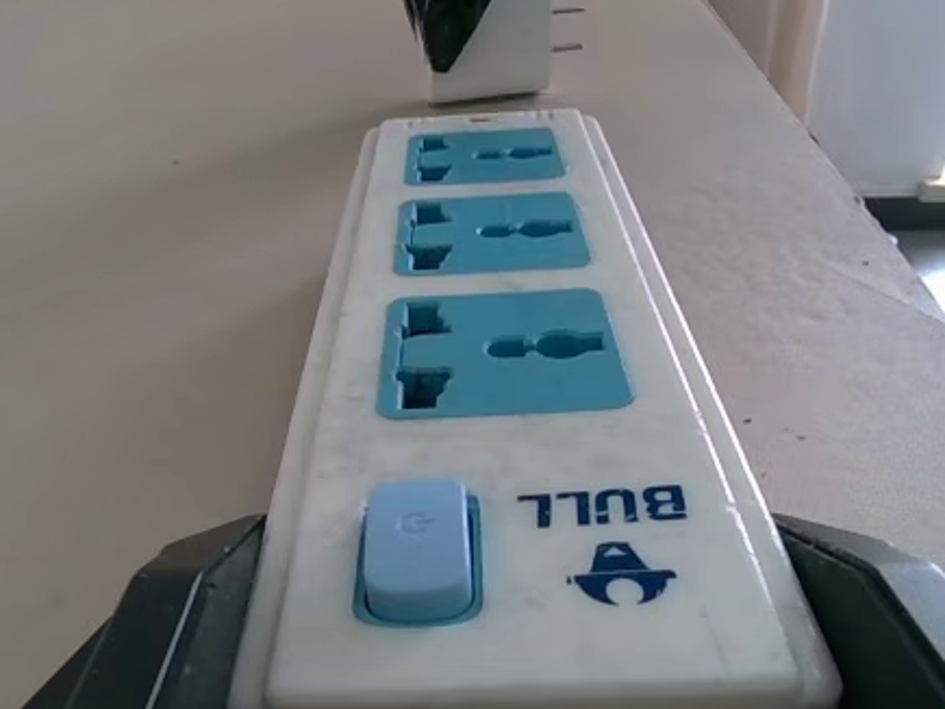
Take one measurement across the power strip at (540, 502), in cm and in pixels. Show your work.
Actual size ≈ 5.8 cm
Endpoints: (255, 594), (735, 440)
Apparent size = √((735 − 255)² + (594 − 440)²) = 504 px
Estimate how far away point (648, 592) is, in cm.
8.4
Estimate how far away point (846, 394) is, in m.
0.186
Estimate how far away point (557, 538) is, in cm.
9.1
